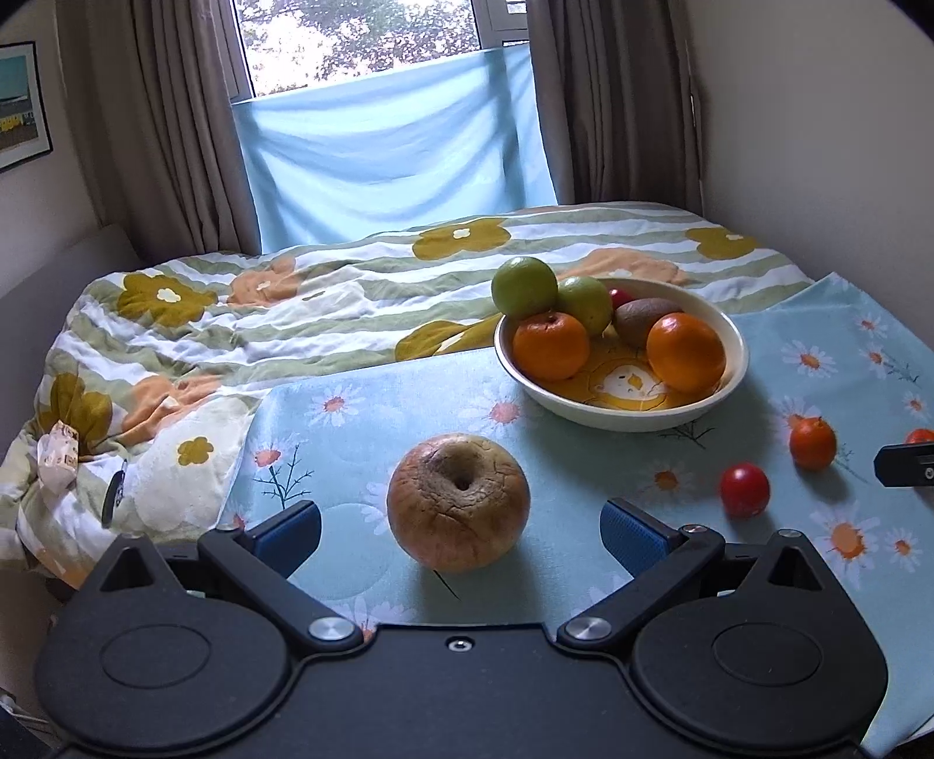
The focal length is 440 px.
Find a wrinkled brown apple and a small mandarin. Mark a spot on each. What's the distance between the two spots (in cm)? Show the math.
Wrinkled brown apple: at (459, 501), depth ≈ 19.5 cm
Small mandarin: at (811, 443), depth ≈ 21.3 cm
Offset across the image ≈ 22.9 cm
Depth offset = 21.3 - 19.5 = 1.8 cm
Total distance = sqrt(offset across the image^2 + depth offset^2) = sqrt(22.9^2 + 1.8^2) = 23.0 cm
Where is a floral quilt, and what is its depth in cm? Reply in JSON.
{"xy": [291, 315], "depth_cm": 97.7}
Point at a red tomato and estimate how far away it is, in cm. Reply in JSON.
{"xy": [743, 489], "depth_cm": 20.4}
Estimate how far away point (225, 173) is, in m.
1.257
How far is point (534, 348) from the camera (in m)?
0.312
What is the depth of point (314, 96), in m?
1.226
